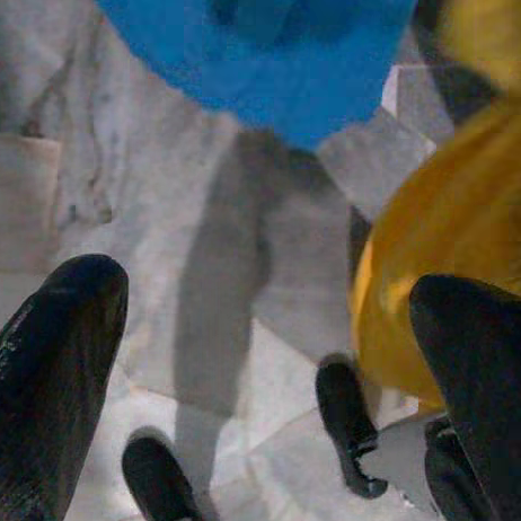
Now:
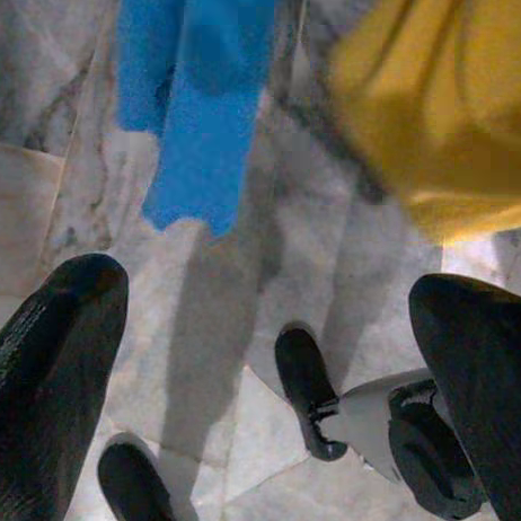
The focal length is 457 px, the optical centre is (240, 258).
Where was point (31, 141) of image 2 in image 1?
[26, 129]
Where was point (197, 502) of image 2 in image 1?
[223, 453]
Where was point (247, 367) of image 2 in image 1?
[256, 319]
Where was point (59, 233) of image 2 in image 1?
[62, 211]
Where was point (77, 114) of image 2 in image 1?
[67, 101]
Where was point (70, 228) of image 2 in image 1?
[72, 205]
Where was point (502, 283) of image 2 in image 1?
hidden
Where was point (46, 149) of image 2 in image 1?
[42, 135]
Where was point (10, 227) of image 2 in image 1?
[16, 210]
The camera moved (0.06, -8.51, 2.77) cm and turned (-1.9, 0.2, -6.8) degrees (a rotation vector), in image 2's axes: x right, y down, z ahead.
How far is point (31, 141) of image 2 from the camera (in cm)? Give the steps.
Same point in image 1: (26, 129)
Lens distortion: small
Without the rotation = (26, 129) rotated by (1.9, -0.2, 6.8) degrees = (40, 87)
Disparity in y = 87 - 141 = -54 px
Pixels from centre = 87 - 258 = -171 px
Depth = (focal length * move down - pixels from centre * move ahead) / disparity = (457 * (-8.51) - (-171) * 2.77) / (-54) = (-3889.07 - (-473.67)) / (-54) = -3415.4 / (-54) = 63.2 cm
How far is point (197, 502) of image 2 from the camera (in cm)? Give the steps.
Same point in image 1: (223, 453)
Lens distortion: small
Without the rotation = (223, 453) rotated by (1.9, -0.2, 6.8) degrees = (200, 432)
Disparity in y = 432 - 502 = -70 px
Pixels from centre = 432 - 258 = 174 px
Depth = (focal length * move down - pixels from centre * move ahead) / disparity = (457 * (-8.51) - 174 * 2.77) / (-70) = (-3889.07 - 481.98) / (-70) = -4371.05 / (-70) = 62.4 cm
